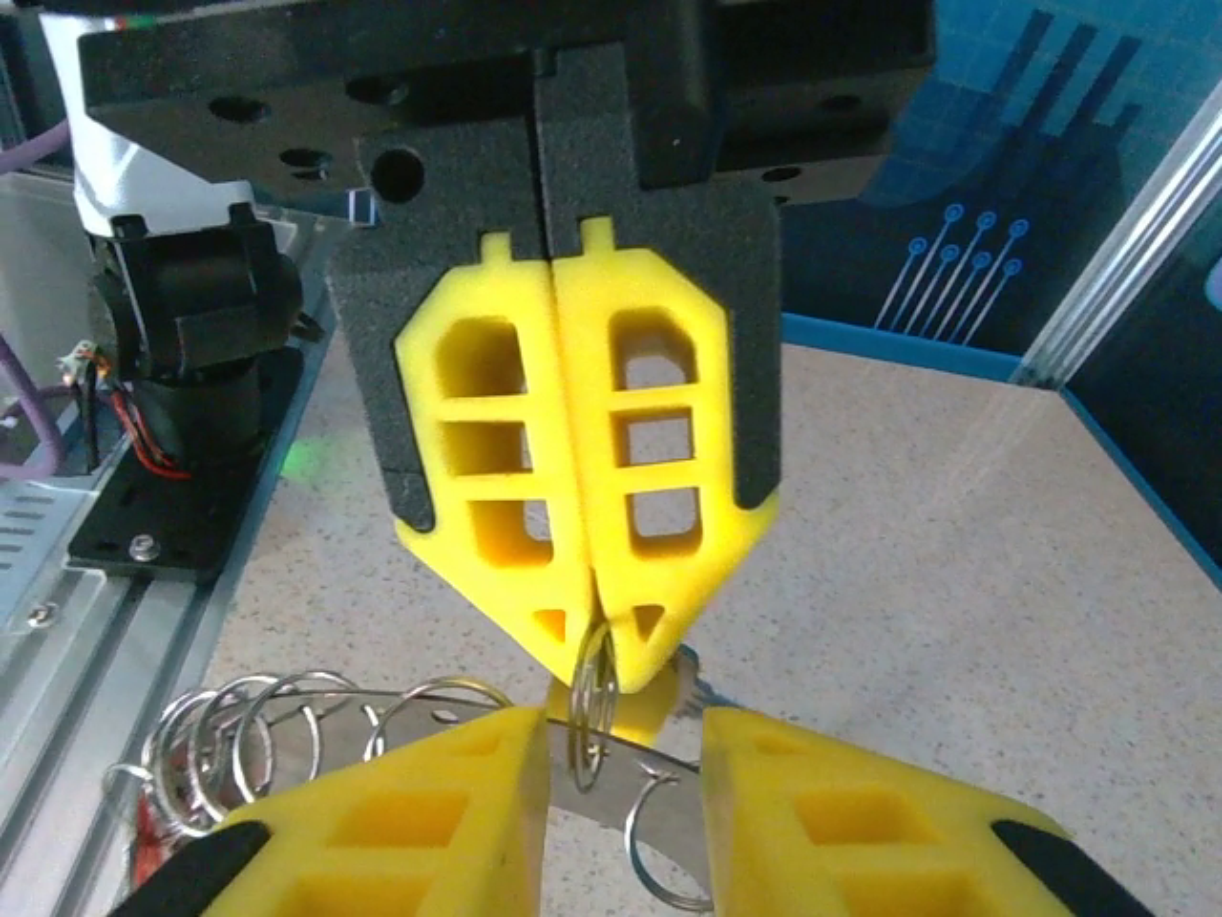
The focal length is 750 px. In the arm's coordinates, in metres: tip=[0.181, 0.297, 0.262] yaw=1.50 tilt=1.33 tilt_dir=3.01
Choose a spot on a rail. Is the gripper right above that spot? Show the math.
Rail: at (77, 669)
Going straight down, the gripper lands: below the image
Offset right in the image ≈ -0.185 m
Offset up in the image ≈ 0.143 m
Image right, in the arm's axes = (cos(yaw), sin(yaw)) = (cos(1.50), sin(1.50)) = (0.071, 0.997)
Image up, in the arm's axes = (-sin(yaw), cos(yaw)) = (-0.997, 0.071)
Move = offset right × image right + offset up × image up = -0.185 × (0.071, 0.997) + 0.143 × (-0.997, 0.071) = (-0.156, -0.174) m
Goal = tip + move = (0.181, 0.297) + (-0.156, -0.174) = (0.025, 0.123) m
Length of the move = √((-0.156)² + (-0.174)²) = 0.234 m
Lined up (within 0.02 m)? 0.234 ≥ 0.02, so no
